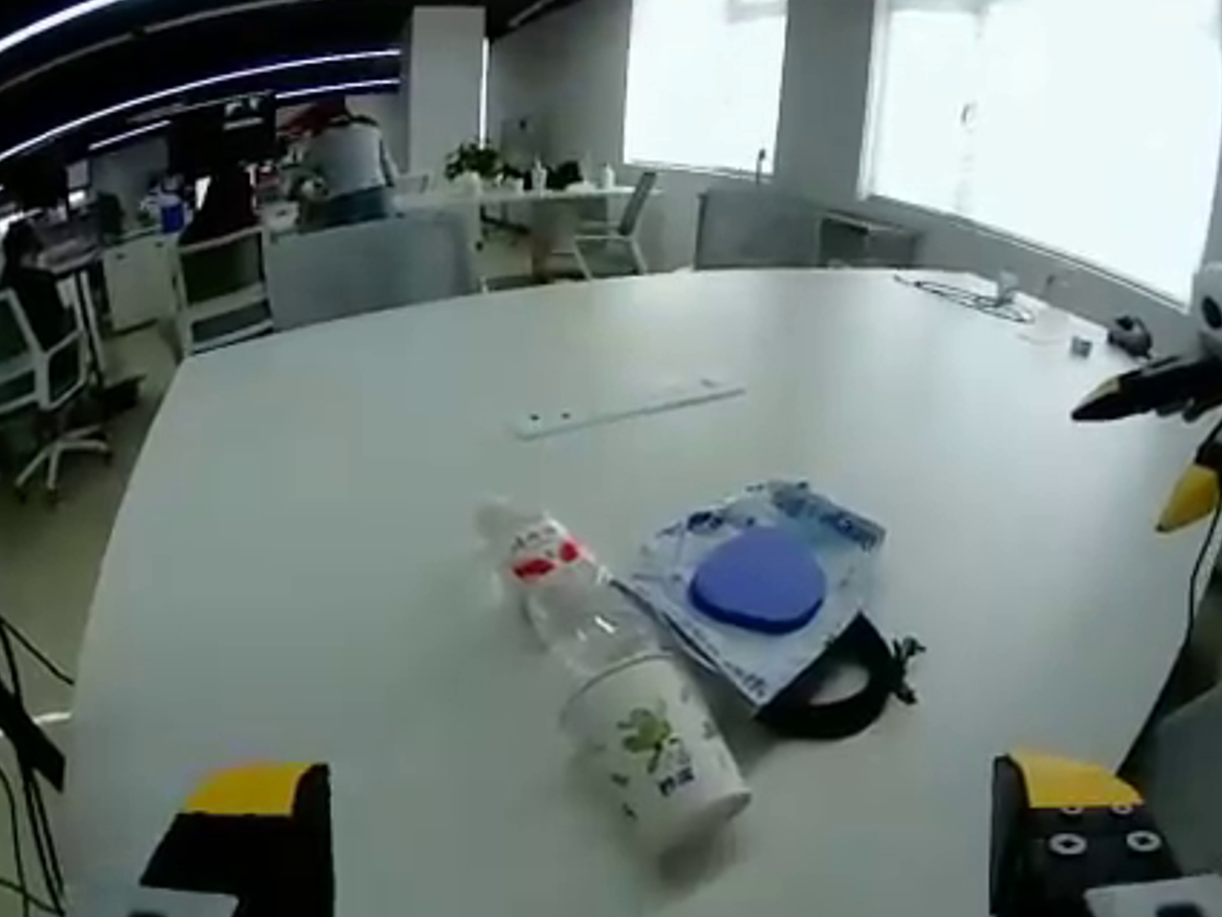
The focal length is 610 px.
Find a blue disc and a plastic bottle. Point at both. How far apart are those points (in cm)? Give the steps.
Blue disc: pixel (763, 582), depth ≈ 37.9 cm
Plastic bottle: pixel (582, 616), depth ≈ 34.3 cm
Offset across the image ≈ 11.1 cm
Depth offset = 37.9 - 34.3 = 3.6 cm
Distance = √(offset across the image² + depth offset²) = √(11.1² + 3.6²) = 11.7 cm
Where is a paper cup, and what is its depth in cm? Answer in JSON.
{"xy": [648, 731], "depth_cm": 25.9}
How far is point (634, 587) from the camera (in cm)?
31.6
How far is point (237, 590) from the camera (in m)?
0.38
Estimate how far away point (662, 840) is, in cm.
23.7
